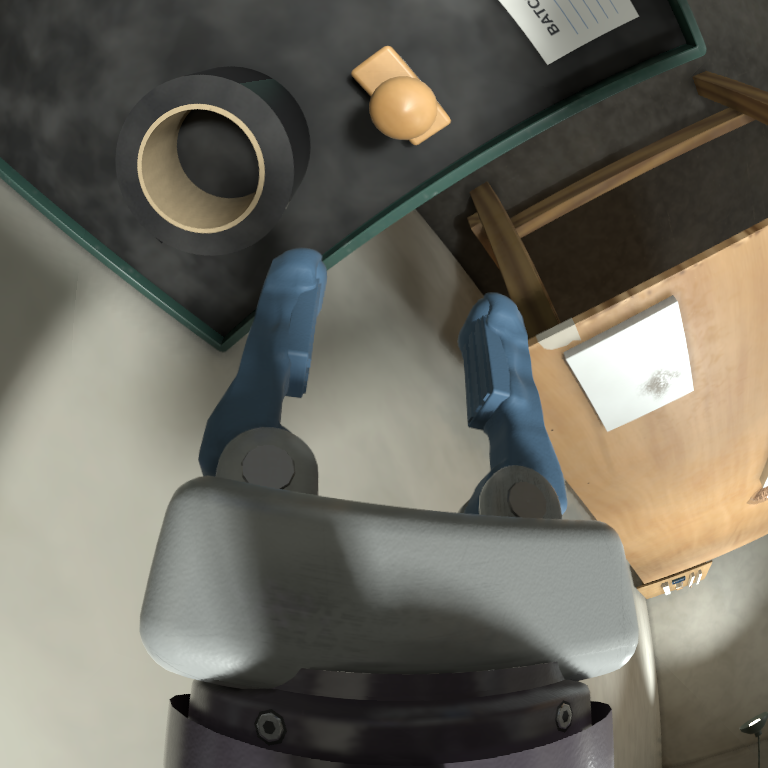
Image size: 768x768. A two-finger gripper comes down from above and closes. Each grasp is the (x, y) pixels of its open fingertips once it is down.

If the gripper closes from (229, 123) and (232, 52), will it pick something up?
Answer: Yes

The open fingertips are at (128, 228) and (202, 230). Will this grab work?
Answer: No

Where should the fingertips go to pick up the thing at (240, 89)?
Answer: [[155, 79], [194, 128]]

